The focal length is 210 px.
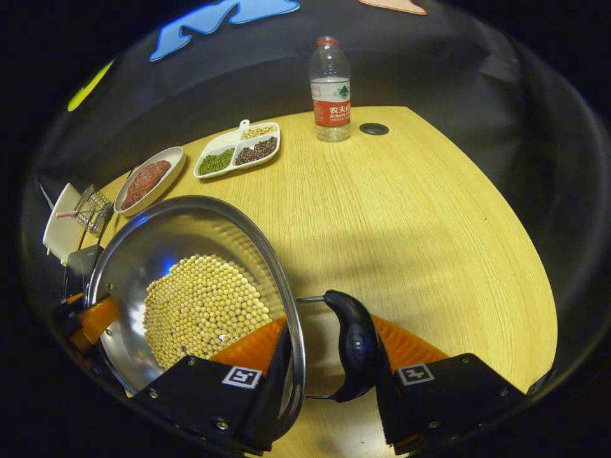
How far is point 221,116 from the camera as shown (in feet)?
1.30

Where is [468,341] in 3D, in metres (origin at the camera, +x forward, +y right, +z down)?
(0.109, 0.141, 0.113)

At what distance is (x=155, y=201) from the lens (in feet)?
1.01

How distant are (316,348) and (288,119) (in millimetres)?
483

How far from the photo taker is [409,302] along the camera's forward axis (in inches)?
5.84

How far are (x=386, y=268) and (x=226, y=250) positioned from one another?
0.16m

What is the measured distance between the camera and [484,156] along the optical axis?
38.7 cm

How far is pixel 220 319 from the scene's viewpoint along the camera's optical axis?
170 millimetres

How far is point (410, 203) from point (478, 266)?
113 millimetres

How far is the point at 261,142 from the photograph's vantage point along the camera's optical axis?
335 mm

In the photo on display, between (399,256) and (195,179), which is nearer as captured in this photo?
(399,256)

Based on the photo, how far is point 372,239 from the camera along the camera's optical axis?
0.633 feet

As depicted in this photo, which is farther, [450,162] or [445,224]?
[450,162]

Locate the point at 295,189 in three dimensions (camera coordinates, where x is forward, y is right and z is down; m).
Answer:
(0.255, -0.013, -0.056)

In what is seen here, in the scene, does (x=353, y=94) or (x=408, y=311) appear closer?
(x=408, y=311)

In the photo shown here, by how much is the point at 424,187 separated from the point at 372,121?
0.23 metres

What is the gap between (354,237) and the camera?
0.20 metres
